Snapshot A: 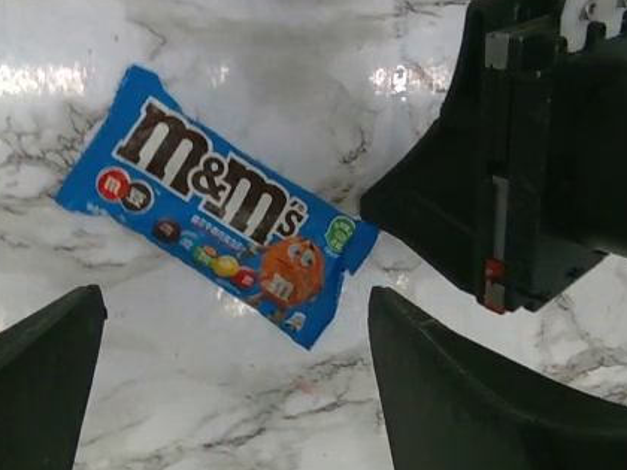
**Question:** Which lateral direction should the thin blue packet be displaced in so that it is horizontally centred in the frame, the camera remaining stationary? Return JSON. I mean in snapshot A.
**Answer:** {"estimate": "right"}

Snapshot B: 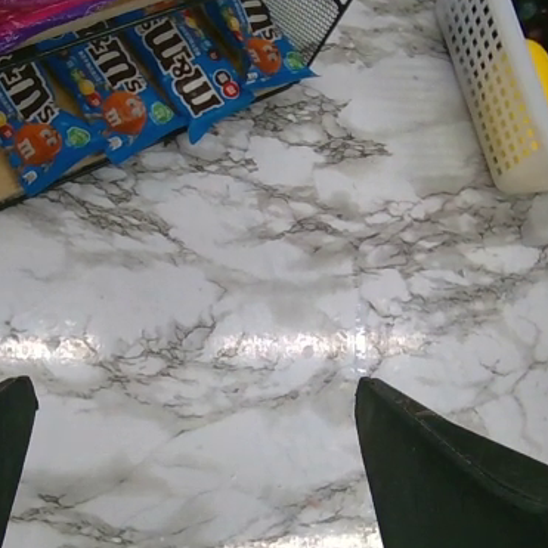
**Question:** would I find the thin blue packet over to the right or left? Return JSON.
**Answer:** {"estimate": "left"}

